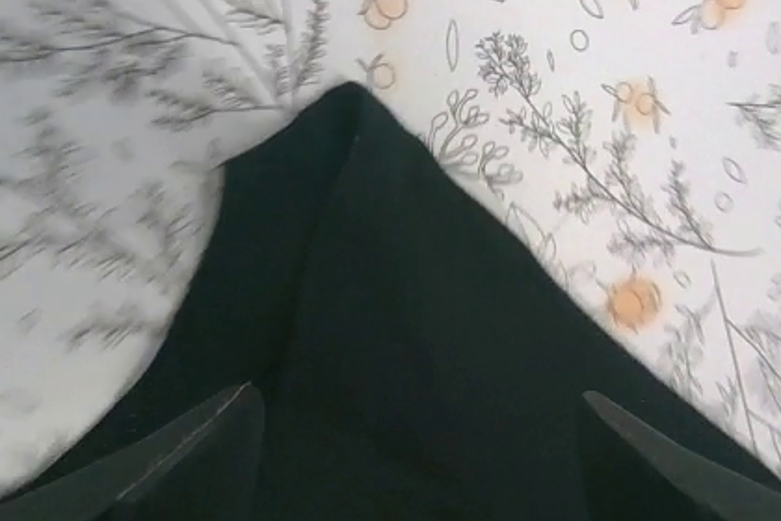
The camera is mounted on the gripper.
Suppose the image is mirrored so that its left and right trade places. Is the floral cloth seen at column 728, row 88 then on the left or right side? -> left
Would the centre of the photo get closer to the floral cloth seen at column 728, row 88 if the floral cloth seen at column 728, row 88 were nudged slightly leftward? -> yes
